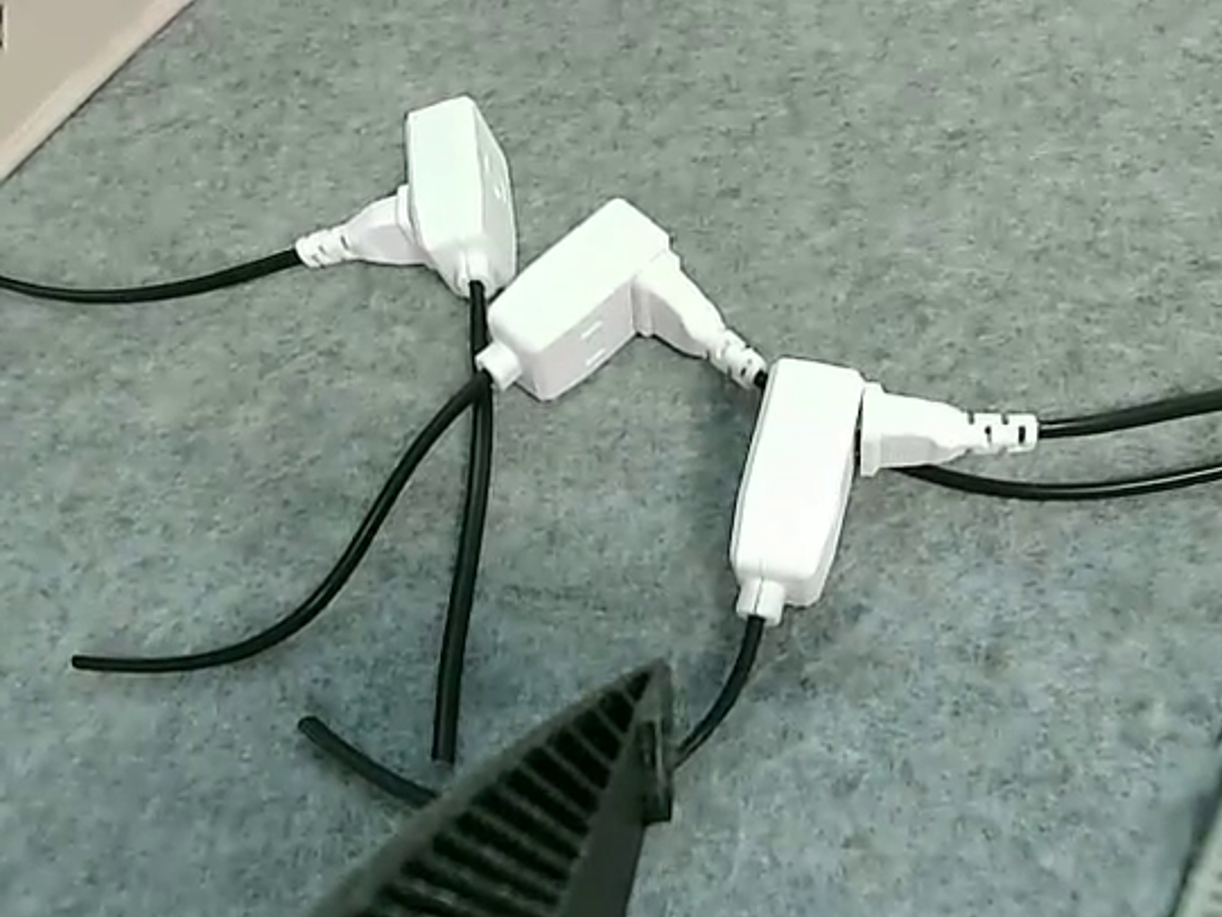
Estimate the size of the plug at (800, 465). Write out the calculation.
True span ~ 5.5 cm
Opposite edges: (766, 620), (823, 364)
Apparent span = sqrt((823 - 766)**2 + (620 - 364)**2) = 262 px
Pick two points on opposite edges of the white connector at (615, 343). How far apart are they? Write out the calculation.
True span ~ 4.6 cm
Opposite edges: (547, 398), (691, 282)
Apparent span = sqrt((691 - 547)**2 + (398 - 282)**2) = 185 px
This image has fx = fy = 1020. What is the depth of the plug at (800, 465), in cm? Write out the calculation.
Distance = focal length * true span / apparent span = 1020 * 5.5 / 262 = 21.4 cm
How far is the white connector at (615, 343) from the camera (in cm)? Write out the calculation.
Distance = focal length * true span / apparent span = 1020 * 4.6 / 185 = 25.4 cm
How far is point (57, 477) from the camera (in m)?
0.264
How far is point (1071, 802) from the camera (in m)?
0.197
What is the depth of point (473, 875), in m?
0.093
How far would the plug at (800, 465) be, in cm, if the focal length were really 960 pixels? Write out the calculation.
Distance = focal length * true span / apparent span = 960 * 5.5 / 262 = 20.2 cm
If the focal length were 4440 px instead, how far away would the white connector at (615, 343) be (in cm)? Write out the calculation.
Distance = focal length * true span / apparent span = 4440 * 4.6 / 185 = 110.4 cm
